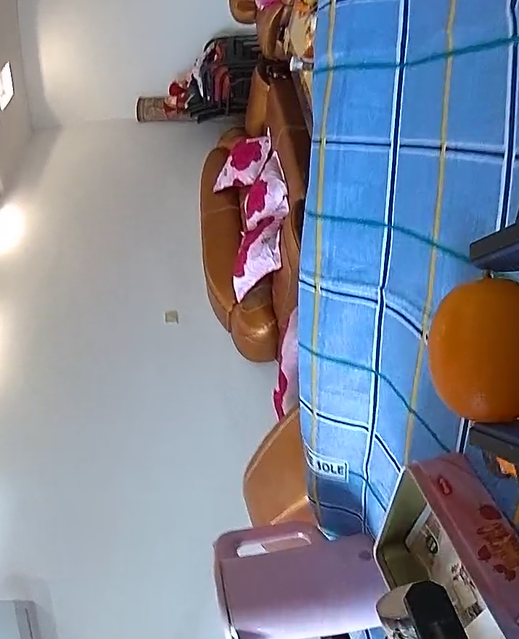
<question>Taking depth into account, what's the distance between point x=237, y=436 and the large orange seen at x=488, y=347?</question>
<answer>about 2.53 m</answer>
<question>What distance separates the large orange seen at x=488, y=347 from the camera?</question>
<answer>about 0.10 m</answer>
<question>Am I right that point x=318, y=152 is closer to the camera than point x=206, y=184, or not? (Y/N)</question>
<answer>Y</answer>
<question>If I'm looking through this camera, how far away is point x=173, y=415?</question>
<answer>about 2.58 m</answer>
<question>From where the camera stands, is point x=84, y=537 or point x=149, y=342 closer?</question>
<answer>point x=84, y=537</answer>
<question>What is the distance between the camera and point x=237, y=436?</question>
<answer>about 2.53 m</answer>
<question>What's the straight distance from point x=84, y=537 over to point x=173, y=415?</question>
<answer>about 0.91 m</answer>
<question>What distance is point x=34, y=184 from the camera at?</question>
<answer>about 3.67 m</answer>
